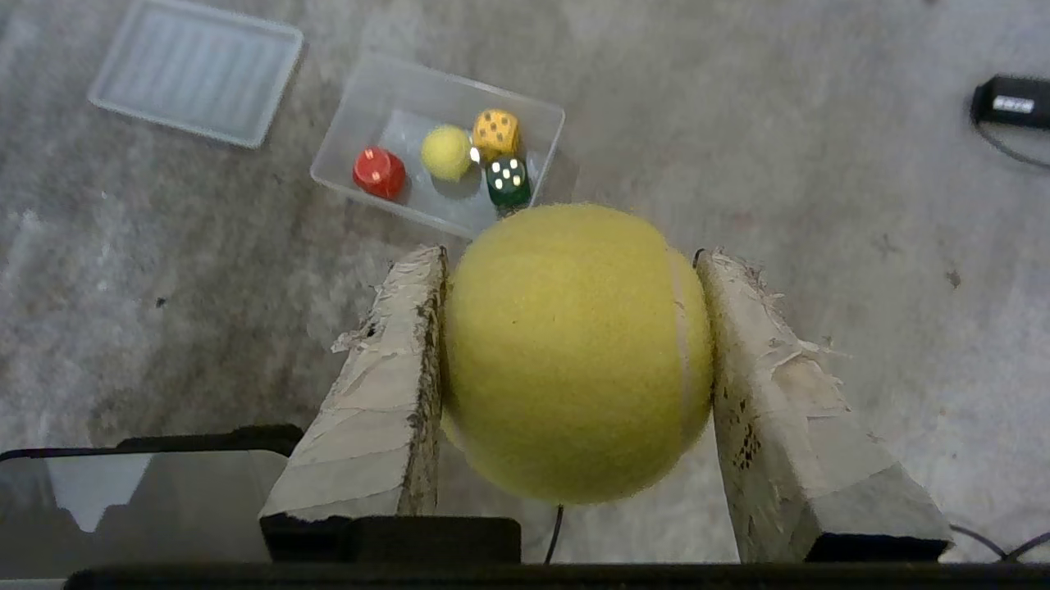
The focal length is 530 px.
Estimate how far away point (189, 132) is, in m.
0.741
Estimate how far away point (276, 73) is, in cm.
74.4
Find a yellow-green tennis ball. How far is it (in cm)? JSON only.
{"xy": [446, 144], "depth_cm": 64.3}
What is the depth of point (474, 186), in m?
0.697
